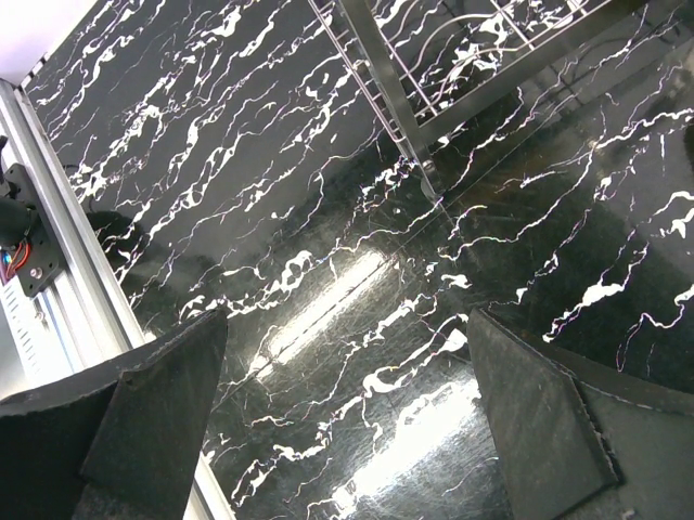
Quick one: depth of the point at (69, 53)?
About 605 millimeters from the camera.
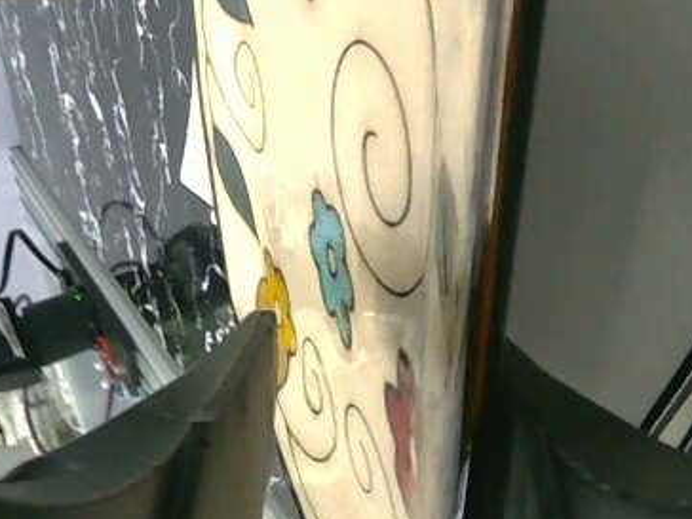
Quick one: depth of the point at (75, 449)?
About 83 millimeters from the camera.
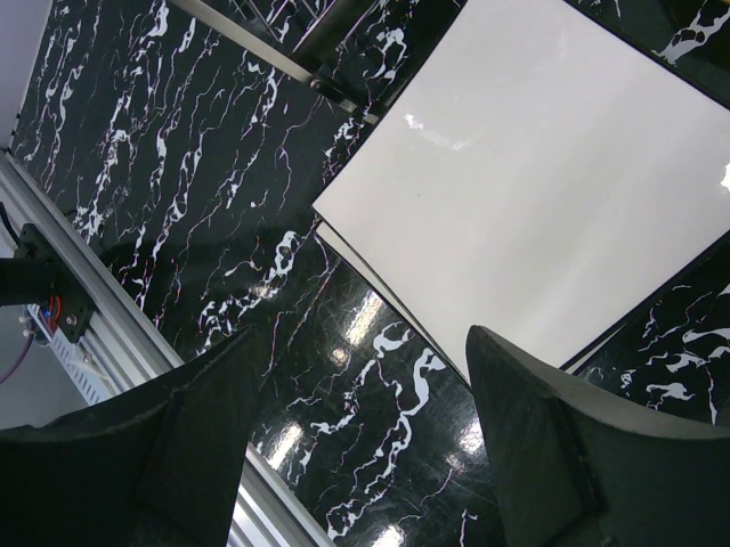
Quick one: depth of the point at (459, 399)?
About 338 millimeters from the camera.
